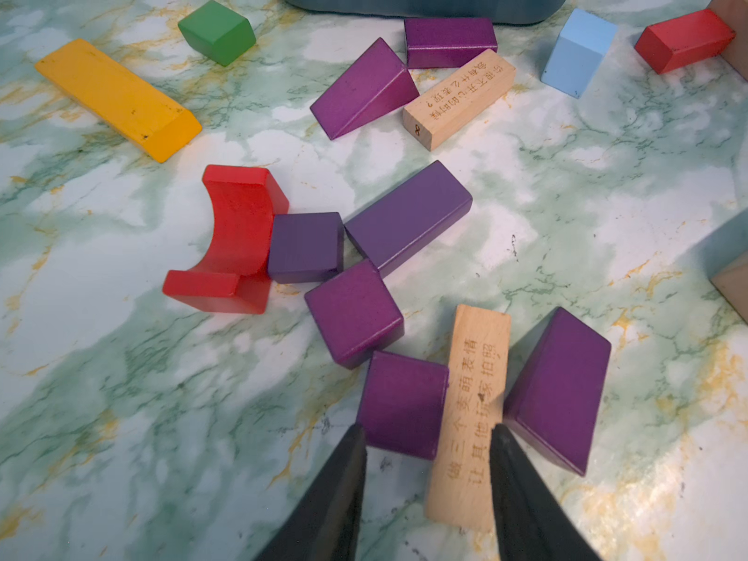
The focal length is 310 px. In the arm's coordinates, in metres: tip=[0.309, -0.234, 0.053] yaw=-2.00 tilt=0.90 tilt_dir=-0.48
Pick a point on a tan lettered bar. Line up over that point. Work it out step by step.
Tan lettered bar: pixel (472, 413)
Spot straight below the gripper: (419, 437)
Gap right in the picture ~ 0.022 m
Gap up in the picture ~ 0.008 m
Picture right, in the arm's axes = (cos(yaw), sin(yaw)) = (cos(-2.00), sin(-2.00)) = (-0.416, -0.909)
Picture up, in the arm's axes = (-sin(yaw), cos(yaw)) = (0.909, -0.416)
Move = gap right * picture right + gap up * picture up = 0.022 * (-0.416, -0.909) + 0.008 * (0.909, -0.416) = (-0.002, -0.023) m
Target = tip + move = (0.309, -0.234) + (-0.002, -0.023) = (0.307, -0.257) m
Distance to move = sqrt((-0.002)**2 + (-0.023)**2) = 0.023 m
Lined up to begin with (within 0.02 m)? 0.023 >= 0.02, so no
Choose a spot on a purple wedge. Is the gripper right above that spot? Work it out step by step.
Purple wedge: pixel (558, 388)
Spot straight below the gripper: (419, 437)
Gap right in the picture ~ 0.056 m
Gap up in the picture ~ 0.016 m
Picture right, in the arm's axes = (cos(yaw), sin(yaw)) = (cos(-2.00), sin(-2.00)) = (-0.416, -0.909)
Picture up, in the arm's axes = (-sin(yaw), cos(yaw)) = (0.909, -0.416)
Move = gap right * picture right + gap up * picture up = 0.056 * (-0.416, -0.909) + 0.016 * (0.909, -0.416) = (-0.009, -0.058) m
Target = tip + move = (0.309, -0.234) + (-0.009, -0.058) = (0.300, -0.292) m
Distance to move = sqrt((-0.009)**2 + (-0.058)**2) = 0.059 m
Lined up (within 0.02 m)? 0.059 >= 0.02, so no
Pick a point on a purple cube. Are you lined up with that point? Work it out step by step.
Purple cube: pixel (401, 403)
Spot straight below the gripper: (419, 437)
Gap right in the picture ~ -0.007 m
Gap up in the picture ~ 0.010 m
Picture right, in the arm's axes = (cos(yaw), sin(yaw)) = (cos(-2.00), sin(-2.00)) = (-0.416, -0.909)
Picture up, in the arm's axes = (-sin(yaw), cos(yaw)) = (0.909, -0.416)
Move = gap right * picture right + gap up * picture up = -0.007 * (-0.416, -0.909) + 0.010 * (0.909, -0.416) = (0.012, 0.002) m
Target = tip + move = (0.309, -0.234) + (0.012, 0.002) = (0.321, -0.232) m
Distance to move = sqrt(0.012**2 + 0.002**2) = 0.012 m
Lined up (within 0.02 m)? 0.012 < 0.02, so yes
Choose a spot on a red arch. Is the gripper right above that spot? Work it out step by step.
Red arch: pixel (236, 233)
Spot straight below the gripper: (419, 437)
Gap right in the picture ~ -0.086 m
Gap up in the picture ~ 0.079 m
Picture right, in the arm's axes = (cos(yaw), sin(yaw)) = (cos(-2.00), sin(-2.00)) = (-0.416, -0.909)
Picture up, in the arm's axes = (-sin(yaw), cos(yaw)) = (0.909, -0.416)
Move = gap right * picture right + gap up * picture up = -0.086 * (-0.416, -0.909) + 0.079 * (0.909, -0.416) = (0.108, 0.045) m
Target = tip + move = (0.309, -0.234) + (0.108, 0.045) = (0.417, -0.189) m
Distance to move = sqrt(0.108**2 + 0.045**2) = 0.117 m
Lined up (within 0.02 m)? 0.117 >= 0.02, so no
